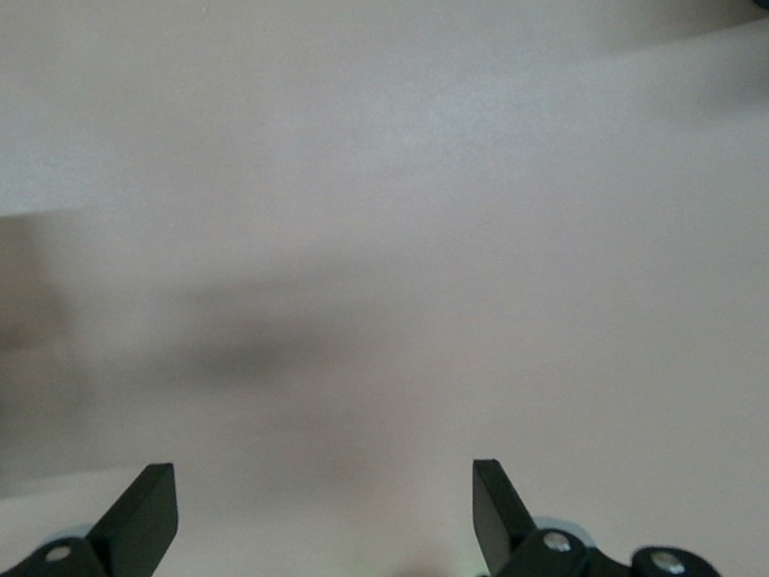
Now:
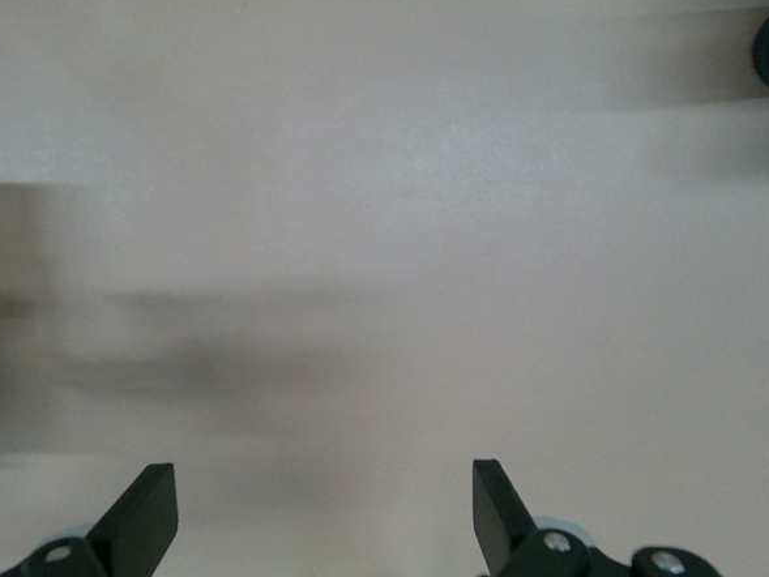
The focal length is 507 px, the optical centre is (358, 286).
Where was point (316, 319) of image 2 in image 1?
[328, 309]
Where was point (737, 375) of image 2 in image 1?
[754, 308]
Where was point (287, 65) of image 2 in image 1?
[262, 59]
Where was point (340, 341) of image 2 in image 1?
[354, 328]
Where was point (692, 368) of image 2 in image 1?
[709, 308]
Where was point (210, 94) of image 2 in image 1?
[189, 99]
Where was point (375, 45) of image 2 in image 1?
[348, 24]
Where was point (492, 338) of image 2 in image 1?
[505, 305]
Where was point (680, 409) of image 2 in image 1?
[701, 349]
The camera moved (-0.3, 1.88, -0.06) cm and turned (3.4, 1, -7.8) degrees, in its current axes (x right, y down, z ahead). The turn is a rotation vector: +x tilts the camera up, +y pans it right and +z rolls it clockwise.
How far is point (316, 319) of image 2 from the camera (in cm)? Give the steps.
Match in image 1: (328, 309)
Lens distortion: small
Without the rotation = (328, 309) rotated by (-3.4, -1, 7.8) degrees = (314, 334)
Disparity in y = 334 - 319 = 15 px
Pixels from centre = 334 - 286 = 48 px
Depth = (focal length × move down - pixels from centre × move ahead) / disparity = (507 × 1.88 - 48 × (-0.06)) / 15 = (953.16 - (-2.88)) / 15 = 956.04 / 15 = 63.7 cm
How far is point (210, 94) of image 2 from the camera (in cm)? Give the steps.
Match in image 1: (189, 99)
Lens distortion: small
Without the rotation = (189, 99) rotated by (-3.4, -1, 7.8) degrees = (207, 110)
Disparity in y = 110 - 94 = 16 px
Pixels from centre = 110 - 286 = -176 px
Depth = (focal length × move down - pixels from centre × move ahead) / disparity = (507 × 1.88 - (-176) × (-0.06)) / 16 = (953.16 - 10.56) / 16 = 942.6 / 16 = 58.9 cm
